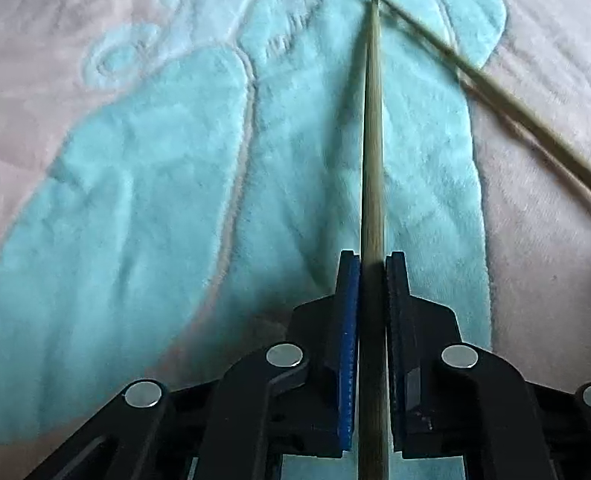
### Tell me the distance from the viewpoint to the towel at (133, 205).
approximately 164 mm

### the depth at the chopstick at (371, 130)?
approximately 162 mm

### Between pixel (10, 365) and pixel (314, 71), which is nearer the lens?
pixel (10, 365)

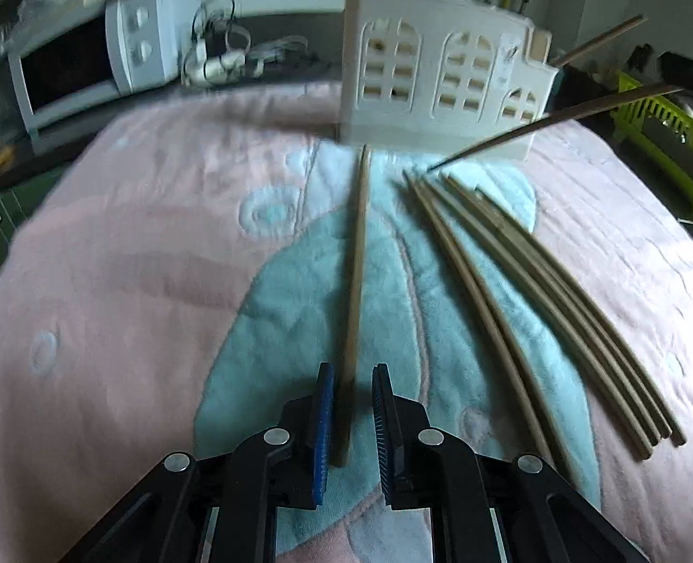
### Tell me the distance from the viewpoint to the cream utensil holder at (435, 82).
approximately 220 mm

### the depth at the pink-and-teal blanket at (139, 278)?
approximately 156 mm

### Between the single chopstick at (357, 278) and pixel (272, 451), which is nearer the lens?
pixel (272, 451)

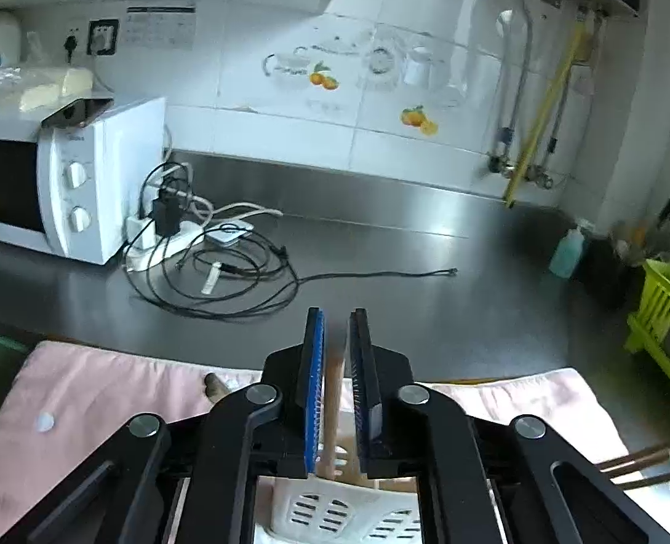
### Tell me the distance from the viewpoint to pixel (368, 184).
approximately 882 mm

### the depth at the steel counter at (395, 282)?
approximately 723 mm

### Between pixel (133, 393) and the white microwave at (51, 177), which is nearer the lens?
pixel (133, 393)

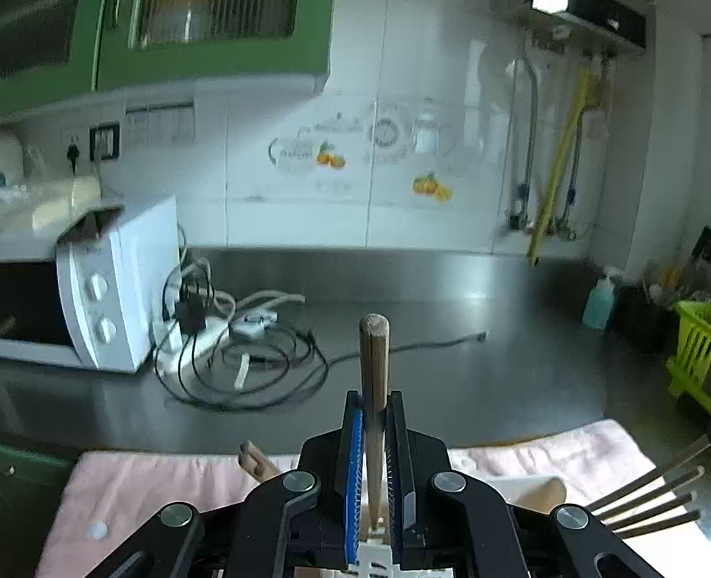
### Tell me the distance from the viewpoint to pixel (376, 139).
approximately 845 mm

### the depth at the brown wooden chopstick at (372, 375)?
approximately 107 mm

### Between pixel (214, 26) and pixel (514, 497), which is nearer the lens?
pixel (514, 497)

